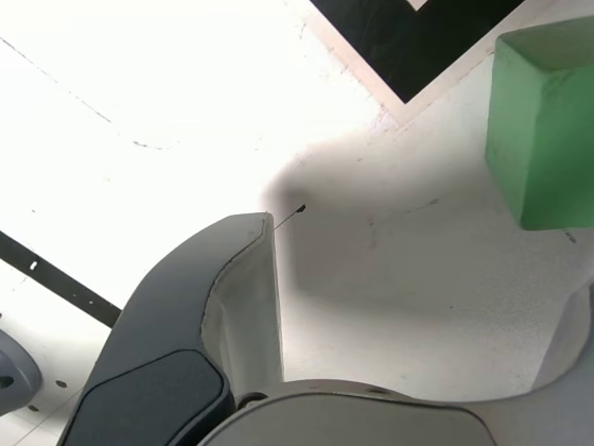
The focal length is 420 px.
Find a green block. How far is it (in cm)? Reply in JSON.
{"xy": [548, 143], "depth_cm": 9.1}
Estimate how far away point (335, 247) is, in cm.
17.0
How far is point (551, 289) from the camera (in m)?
0.163
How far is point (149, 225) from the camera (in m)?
0.181
